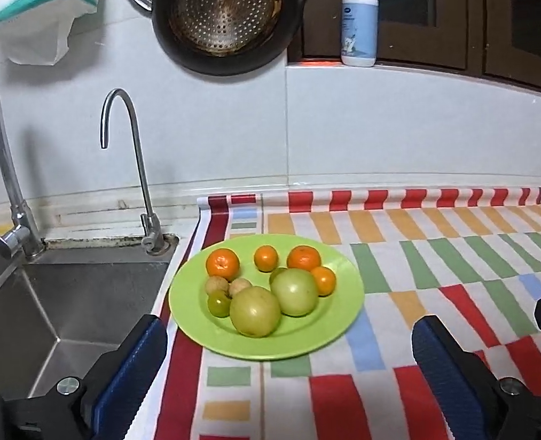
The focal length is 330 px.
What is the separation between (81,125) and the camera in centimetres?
50.4

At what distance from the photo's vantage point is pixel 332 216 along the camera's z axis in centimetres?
54.9

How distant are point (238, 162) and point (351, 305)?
319 millimetres

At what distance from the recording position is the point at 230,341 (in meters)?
0.294

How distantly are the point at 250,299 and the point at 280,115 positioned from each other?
323 millimetres

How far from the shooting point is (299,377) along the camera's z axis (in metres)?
0.269

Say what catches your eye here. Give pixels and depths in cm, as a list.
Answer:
- soap bottle [360,20]: 44.2 cm
- striped mat [400,372]: 26.2 cm
- green plate [336,324]: 30.6 cm

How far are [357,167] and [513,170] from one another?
364mm

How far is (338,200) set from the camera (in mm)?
554

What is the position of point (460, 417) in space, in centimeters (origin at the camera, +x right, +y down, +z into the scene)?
(5.1, 5.4, 6.7)

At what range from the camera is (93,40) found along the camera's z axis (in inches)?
17.14

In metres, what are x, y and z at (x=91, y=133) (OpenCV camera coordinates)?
(-0.323, -0.155, 0.512)

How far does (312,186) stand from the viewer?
563 millimetres

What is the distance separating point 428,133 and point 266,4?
351 millimetres

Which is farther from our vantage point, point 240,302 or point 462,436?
point 240,302

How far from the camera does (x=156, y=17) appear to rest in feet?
1.327

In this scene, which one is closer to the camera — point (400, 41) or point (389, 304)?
point (389, 304)

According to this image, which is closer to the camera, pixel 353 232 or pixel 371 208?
pixel 353 232
